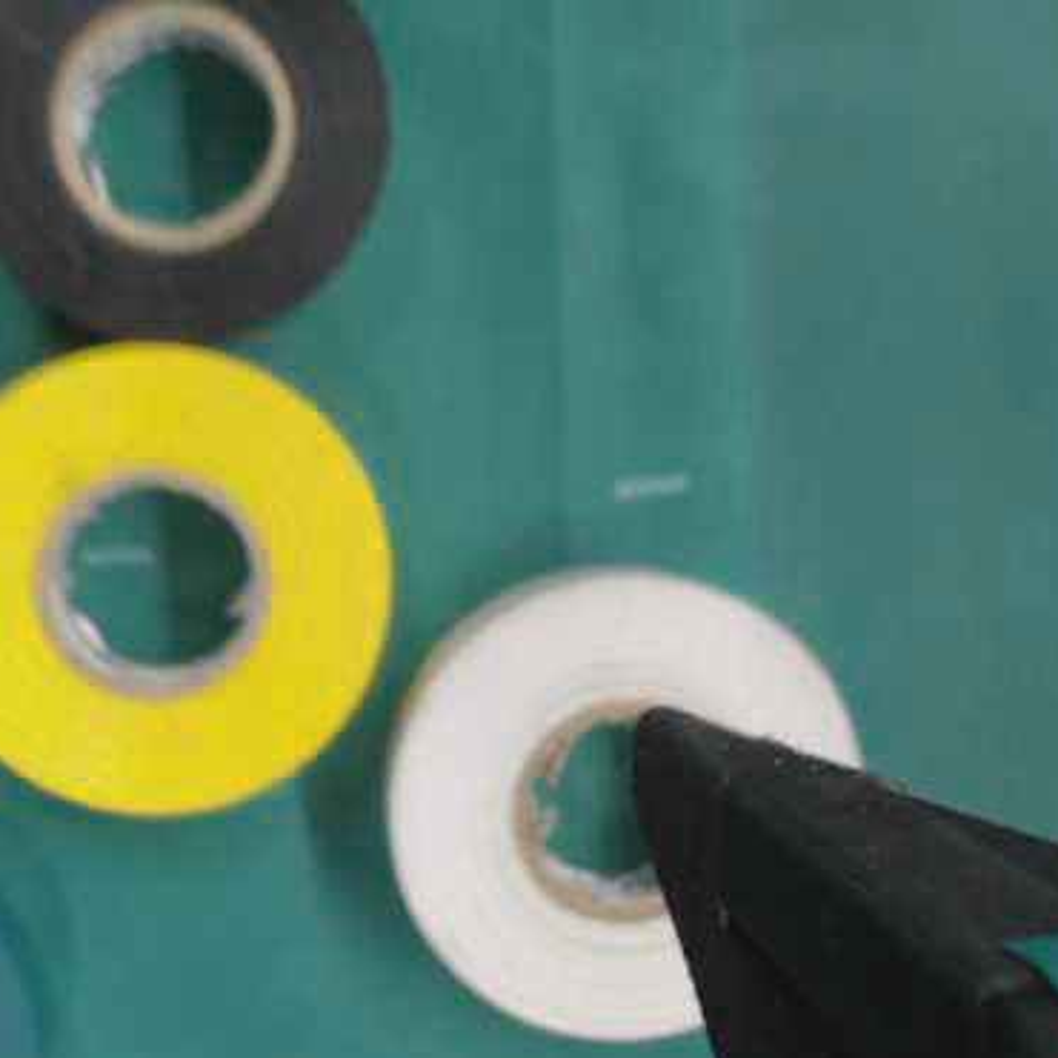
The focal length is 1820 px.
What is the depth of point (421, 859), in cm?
29.7
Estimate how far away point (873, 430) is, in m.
0.314
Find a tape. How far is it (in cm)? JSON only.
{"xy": [118, 736], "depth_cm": 29.5}
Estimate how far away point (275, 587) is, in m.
0.293
